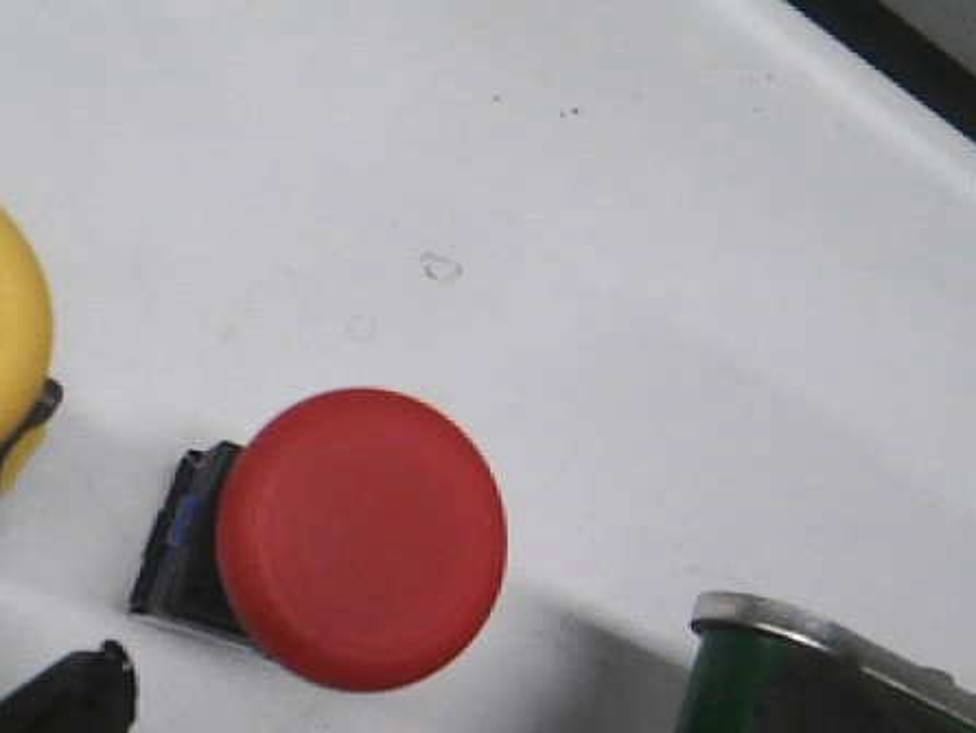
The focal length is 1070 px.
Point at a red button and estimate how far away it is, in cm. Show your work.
Pixel: (359, 515)
Opposite edges: (361, 390), (361, 688)
Size in the image = 688 - 390 = 298 px
True size ≈ 3.8 cm
Depth = focal length · true size / size in the image = 1070 · 3.8 / 298 = 13.6 cm
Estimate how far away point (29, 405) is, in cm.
12.6
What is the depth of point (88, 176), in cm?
20.4
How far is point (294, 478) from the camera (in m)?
0.13
